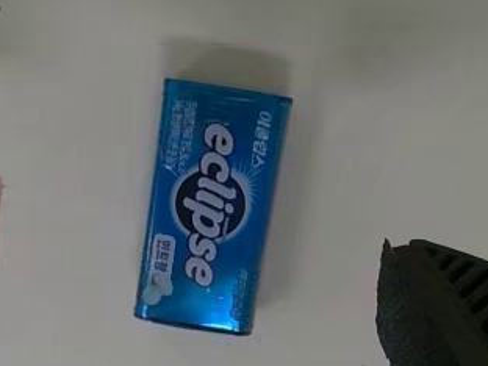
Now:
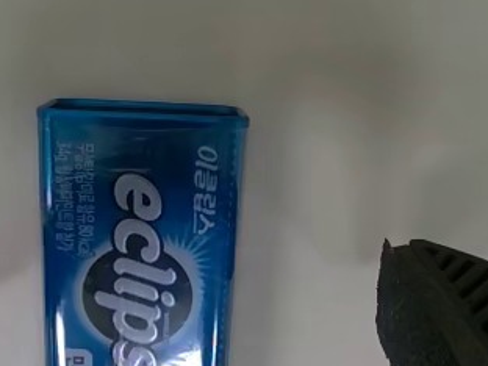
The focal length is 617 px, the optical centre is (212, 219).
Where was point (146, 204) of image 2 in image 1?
[223, 144]
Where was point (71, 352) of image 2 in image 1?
[162, 237]
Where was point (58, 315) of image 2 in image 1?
[157, 210]
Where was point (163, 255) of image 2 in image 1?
[230, 178]
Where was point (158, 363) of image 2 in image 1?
[217, 252]
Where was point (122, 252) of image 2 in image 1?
[204, 173]
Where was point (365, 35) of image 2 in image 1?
[375, 61]
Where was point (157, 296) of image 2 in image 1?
[222, 205]
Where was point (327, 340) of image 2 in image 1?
[332, 269]
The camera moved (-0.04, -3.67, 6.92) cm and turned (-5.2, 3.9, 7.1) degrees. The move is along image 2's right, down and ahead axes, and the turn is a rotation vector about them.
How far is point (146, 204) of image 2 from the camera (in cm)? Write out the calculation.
Same point in image 1: (223, 144)
Lens distortion: small
Without the rotation = (223, 144) rotated by (5.2, -3.9, -7.1) degrees = (168, 88)
Disparity in y = 88 - 204 = -116 px
Pixels from centre = 88 - 219 = -131 px
Depth = (focal length * move down - pixels from centre * move ahead) / disparity = (617 * (-3.67) - (-131) * 6.92) / (-116) = (-2264.39 - (-906.52)) / (-116) = -1357.87 / (-116) = 11.7 cm
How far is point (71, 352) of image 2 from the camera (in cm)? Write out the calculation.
Same point in image 1: (162, 237)
Lens distortion: small
Without the rotation = (162, 237) rotated by (5.2, -3.9, -7.1) degrees = (119, 190)
Disparity in y = 190 - 352 = -162 px
Pixels from centre = 190 - 219 = -29 px
Depth = (focal length * move down - pixels from centre * move ahead) / disparity = (617 * (-3.67) - (-29) * 6.92) / (-162) = (-2264.39 - (-200.68)) / (-162) = -2063.71 / (-162) = 12.7 cm
